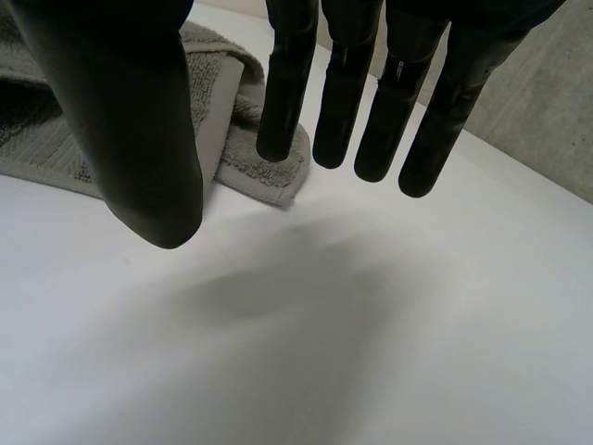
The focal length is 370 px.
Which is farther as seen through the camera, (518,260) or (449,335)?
(518,260)

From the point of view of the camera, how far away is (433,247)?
329 millimetres

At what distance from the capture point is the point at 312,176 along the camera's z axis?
1.163ft

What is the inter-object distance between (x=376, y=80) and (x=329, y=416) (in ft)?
2.060

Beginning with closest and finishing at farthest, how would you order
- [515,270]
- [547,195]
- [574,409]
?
1. [574,409]
2. [515,270]
3. [547,195]

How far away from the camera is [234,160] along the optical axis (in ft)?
1.093

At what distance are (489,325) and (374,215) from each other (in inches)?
5.05

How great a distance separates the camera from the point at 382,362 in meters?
0.237

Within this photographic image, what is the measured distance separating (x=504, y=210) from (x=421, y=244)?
0.529 ft

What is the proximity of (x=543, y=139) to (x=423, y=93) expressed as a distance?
20.6cm

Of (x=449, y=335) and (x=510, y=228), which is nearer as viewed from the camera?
(x=449, y=335)

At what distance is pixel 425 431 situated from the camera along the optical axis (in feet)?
0.698

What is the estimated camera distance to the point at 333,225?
12.31 inches

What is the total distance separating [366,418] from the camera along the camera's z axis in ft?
0.689

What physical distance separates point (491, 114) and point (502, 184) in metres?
0.165

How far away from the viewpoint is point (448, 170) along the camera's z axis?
45.6cm

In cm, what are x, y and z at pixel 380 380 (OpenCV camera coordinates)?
(5.5, 10.1, 22.9)

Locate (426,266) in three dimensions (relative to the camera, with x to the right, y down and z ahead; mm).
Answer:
(113, 40, 308)

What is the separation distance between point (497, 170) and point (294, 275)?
0.378 meters

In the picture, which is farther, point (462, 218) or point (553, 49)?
point (553, 49)

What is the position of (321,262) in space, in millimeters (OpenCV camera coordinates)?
(22, 33, 282)

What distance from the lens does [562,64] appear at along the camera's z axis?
498 millimetres

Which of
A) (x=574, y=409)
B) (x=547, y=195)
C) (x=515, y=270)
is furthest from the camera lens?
(x=547, y=195)
